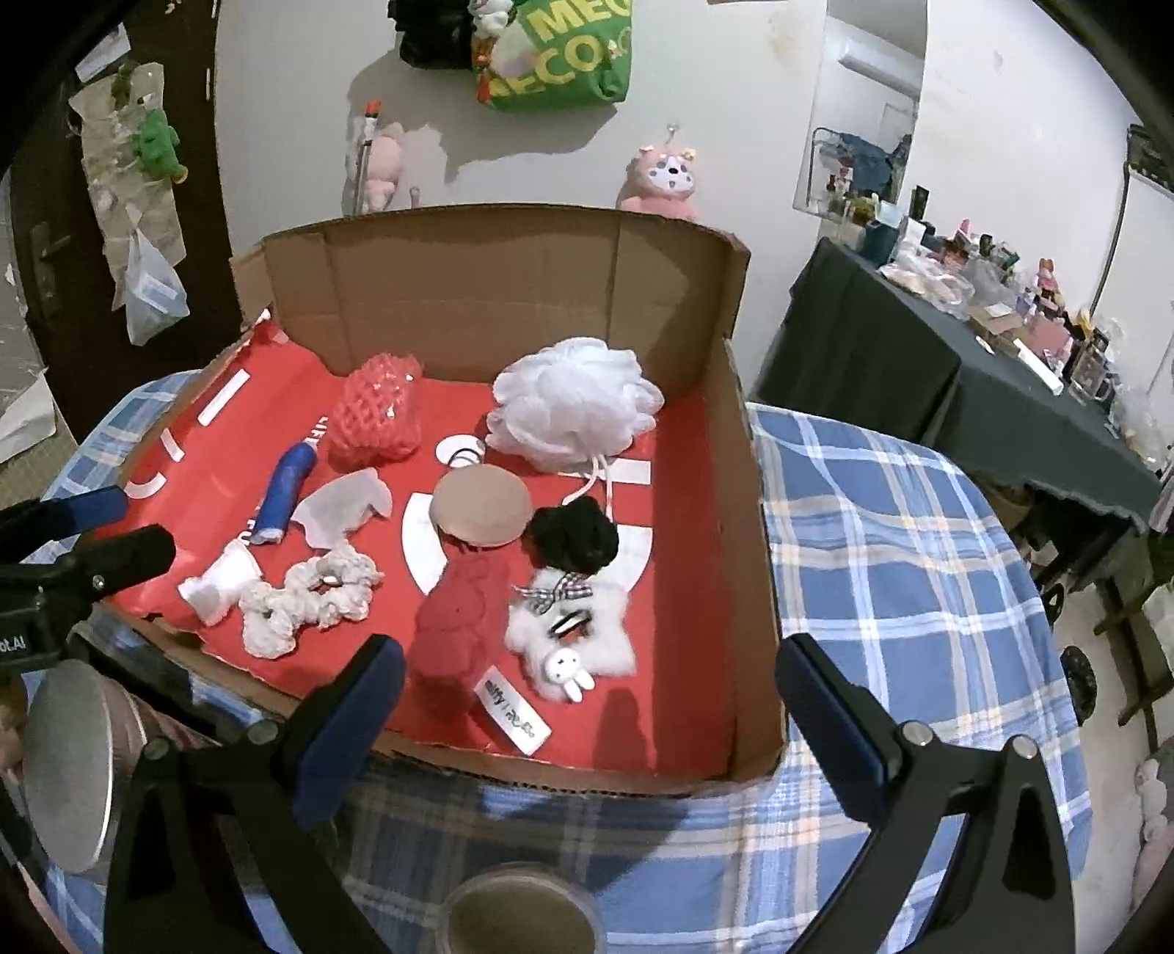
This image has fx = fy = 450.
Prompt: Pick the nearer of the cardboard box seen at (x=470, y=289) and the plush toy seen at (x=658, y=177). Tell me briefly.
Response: Looks like the cardboard box.

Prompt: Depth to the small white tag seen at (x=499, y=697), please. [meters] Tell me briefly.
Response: Approximately 0.15 metres.

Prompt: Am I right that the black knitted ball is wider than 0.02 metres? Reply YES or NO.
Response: YES

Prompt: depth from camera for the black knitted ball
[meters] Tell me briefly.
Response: It's about 0.21 metres away.

